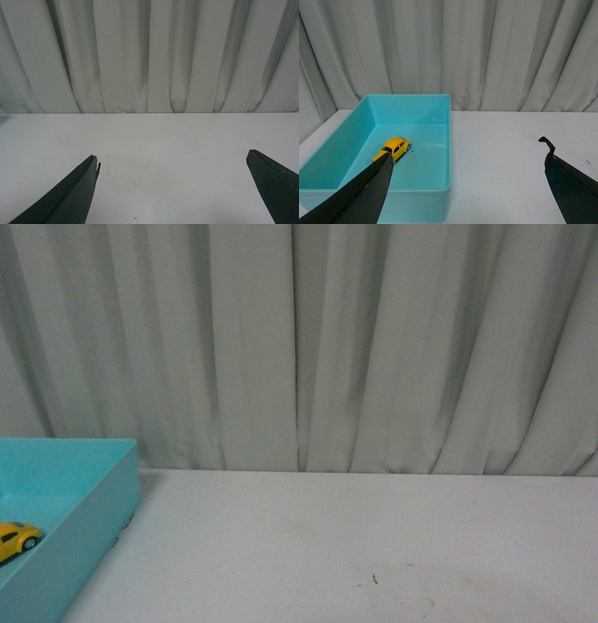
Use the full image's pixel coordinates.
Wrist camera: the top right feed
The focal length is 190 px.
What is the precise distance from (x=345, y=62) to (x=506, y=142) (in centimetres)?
50.5

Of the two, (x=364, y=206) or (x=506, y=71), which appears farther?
(x=506, y=71)

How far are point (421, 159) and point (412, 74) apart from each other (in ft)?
0.788

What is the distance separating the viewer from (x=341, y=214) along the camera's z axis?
0.061m

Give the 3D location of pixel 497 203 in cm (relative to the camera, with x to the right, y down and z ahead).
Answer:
(9.4, 17.1, 35.6)

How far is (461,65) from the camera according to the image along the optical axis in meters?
0.513

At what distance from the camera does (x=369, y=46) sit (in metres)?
0.485

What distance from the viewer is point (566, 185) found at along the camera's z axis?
0.083 m

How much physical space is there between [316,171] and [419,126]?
0.981ft

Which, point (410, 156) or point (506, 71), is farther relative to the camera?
point (506, 71)

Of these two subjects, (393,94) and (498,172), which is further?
(393,94)

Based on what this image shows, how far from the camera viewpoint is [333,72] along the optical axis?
515mm

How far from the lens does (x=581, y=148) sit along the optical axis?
50.4 cm

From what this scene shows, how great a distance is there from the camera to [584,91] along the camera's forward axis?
569 mm

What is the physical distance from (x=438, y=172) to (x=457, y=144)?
0.118m

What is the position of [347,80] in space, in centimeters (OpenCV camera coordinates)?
(-29.1, -9.9, 53.4)

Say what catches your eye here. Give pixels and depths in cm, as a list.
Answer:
- yellow beetle toy (394, 147): 41.3 cm
- white table (509, 158): 46.1 cm
- turquoise bin (439, 112): 55.7 cm

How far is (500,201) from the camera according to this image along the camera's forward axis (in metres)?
0.361
